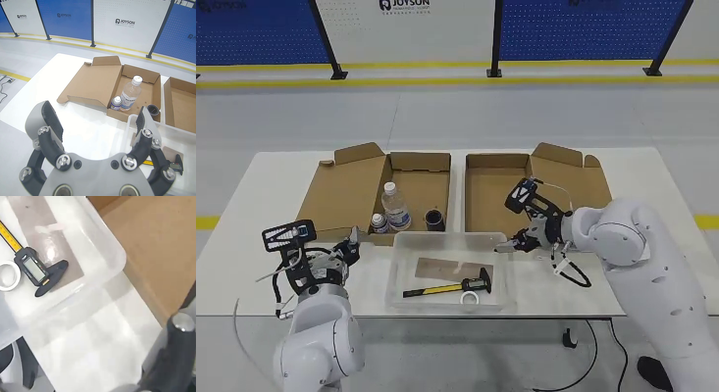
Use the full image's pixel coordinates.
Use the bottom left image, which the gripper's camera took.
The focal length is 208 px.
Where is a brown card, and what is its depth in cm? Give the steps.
Location: (30, 202)
Endpoints: (25, 237), (57, 220)
Size in pixels = sqrt((57 - 25)^2 + (237 - 220)^2) = 36 px
Physical size: about 6.0 cm
Depth = focal length * physical size / size in pixels = 208 * 6.0 / 36 = 34.7 cm
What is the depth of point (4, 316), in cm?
32.7
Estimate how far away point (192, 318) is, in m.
0.084
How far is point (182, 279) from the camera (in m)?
0.305
